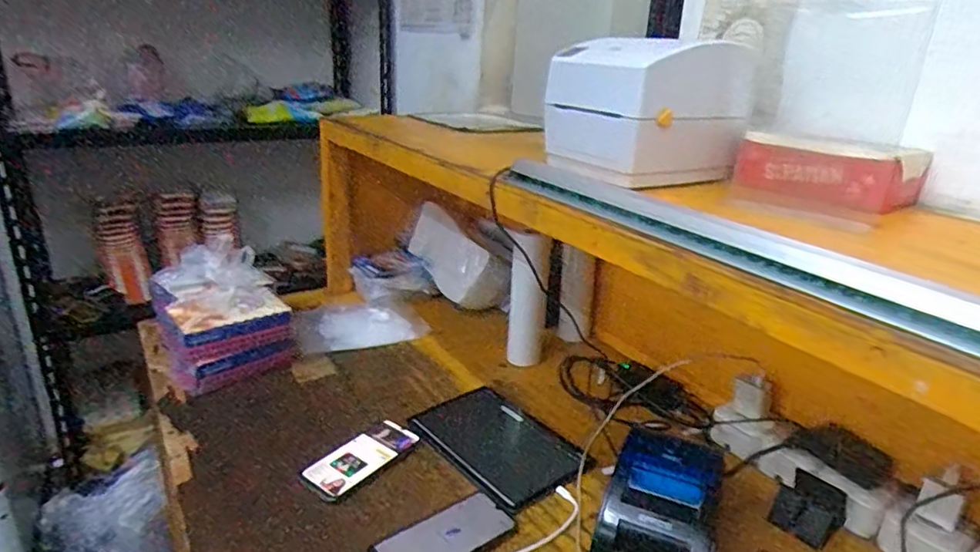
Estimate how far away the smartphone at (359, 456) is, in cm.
83.5
